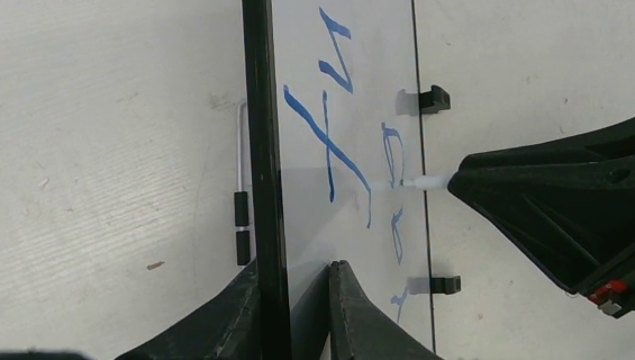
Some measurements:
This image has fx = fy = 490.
- the spot at (526, 231) further than 20cm from cam
- yes
- What's the extra depth of the spot at (486, 356) beyond the spot at (335, 219)? Answer in a sentence.
- The depth gap between the spot at (335, 219) and the farther spot at (486, 356) is 25.9cm.
- How far is the spot at (551, 89) from me, looking through this camera? Answer in a sentence.
- From where the picture was taken, the spot at (551, 89) is about 46.0cm away.
- Which object has the greater depth, the spot at (427, 136) or the spot at (70, 324)? Answer in a sentence.
- Between the spot at (427, 136) and the spot at (70, 324), the greater distance from the camera belongs to the spot at (427, 136).
- How far away from the viewer does the spot at (575, 26) sit? Answer in a sentence.
- The z-distance from the camera to the spot at (575, 26) is 47.5cm.
- Estimate the distance that separates the spot at (551, 89) and the spot at (486, 356). Answer in a sentence.
- The straight-line distance between the spot at (551, 89) and the spot at (486, 356) is 25.3cm.
